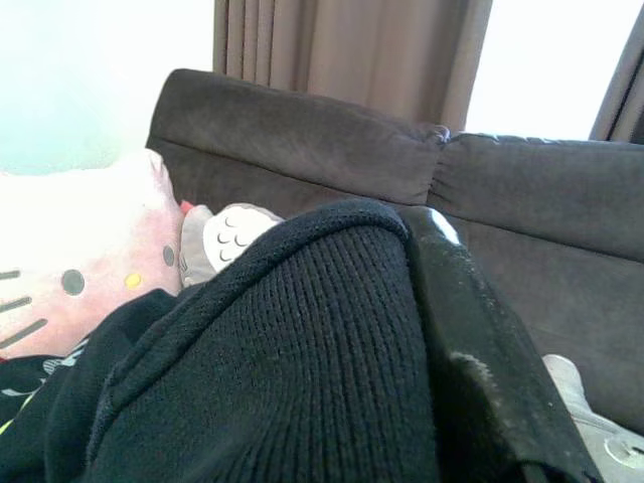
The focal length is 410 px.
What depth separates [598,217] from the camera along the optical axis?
75.1cm

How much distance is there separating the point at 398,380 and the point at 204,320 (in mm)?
37

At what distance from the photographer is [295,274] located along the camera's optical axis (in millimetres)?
70

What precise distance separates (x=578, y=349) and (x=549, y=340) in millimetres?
47

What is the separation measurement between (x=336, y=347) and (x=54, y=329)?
749 millimetres

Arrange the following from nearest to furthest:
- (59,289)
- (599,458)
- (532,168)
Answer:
(599,458)
(59,289)
(532,168)

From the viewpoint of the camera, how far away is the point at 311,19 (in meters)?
1.141

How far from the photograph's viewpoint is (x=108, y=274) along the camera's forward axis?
0.714 meters

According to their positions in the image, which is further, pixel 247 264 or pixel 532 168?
pixel 532 168

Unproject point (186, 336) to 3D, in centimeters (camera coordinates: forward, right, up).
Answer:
(7.6, -2.5, -1.8)

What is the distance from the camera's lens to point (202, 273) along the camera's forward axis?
0.791 metres

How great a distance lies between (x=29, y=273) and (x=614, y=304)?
0.990 metres

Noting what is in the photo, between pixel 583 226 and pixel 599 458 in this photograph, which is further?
pixel 583 226

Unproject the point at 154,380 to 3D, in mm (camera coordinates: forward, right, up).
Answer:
(77, -31, -27)

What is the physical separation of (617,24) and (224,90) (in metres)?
0.919

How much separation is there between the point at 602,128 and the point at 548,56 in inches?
8.33

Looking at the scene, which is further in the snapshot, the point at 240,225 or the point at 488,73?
the point at 488,73

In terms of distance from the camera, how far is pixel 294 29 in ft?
3.841

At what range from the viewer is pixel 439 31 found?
1.017 meters

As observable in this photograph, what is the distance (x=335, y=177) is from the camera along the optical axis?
0.919 metres

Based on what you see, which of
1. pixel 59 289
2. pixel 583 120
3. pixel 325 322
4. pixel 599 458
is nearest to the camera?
pixel 325 322

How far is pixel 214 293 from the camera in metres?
0.075

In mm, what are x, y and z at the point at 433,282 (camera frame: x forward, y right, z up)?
(67, 18, -7)
